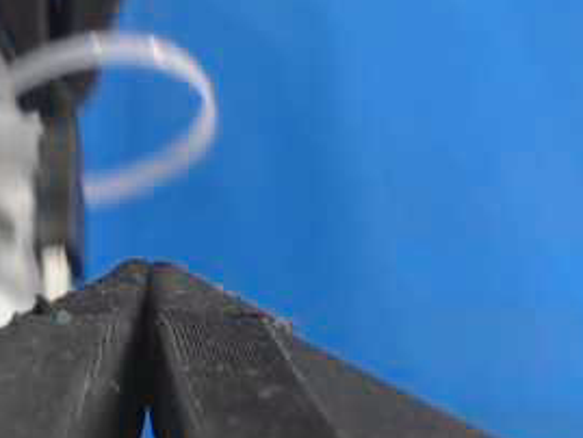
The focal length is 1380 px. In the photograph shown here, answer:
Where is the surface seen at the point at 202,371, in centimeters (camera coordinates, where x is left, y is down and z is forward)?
(0.7, 1.1, 10.3)

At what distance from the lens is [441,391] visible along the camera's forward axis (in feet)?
1.014

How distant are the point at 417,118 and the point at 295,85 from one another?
0.033 meters

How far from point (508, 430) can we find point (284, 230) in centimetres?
6.9

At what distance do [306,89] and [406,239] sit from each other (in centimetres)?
5.4

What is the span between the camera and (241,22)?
38.0cm

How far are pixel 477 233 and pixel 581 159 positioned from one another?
0.149 feet

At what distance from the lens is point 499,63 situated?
1.290 feet

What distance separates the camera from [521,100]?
1.262 feet

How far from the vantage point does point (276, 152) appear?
1.142 ft

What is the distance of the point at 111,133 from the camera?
13.34 inches

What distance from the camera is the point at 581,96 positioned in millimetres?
391

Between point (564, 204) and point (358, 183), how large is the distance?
2.12 inches

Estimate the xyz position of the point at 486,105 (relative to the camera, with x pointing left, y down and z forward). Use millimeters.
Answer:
(-52, -30, 380)

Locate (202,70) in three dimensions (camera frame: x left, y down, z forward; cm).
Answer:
(2.3, -3.9, 36.2)

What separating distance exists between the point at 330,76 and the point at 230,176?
0.166ft

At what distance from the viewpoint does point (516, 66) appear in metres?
0.394

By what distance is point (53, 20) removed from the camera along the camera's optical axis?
25.5cm
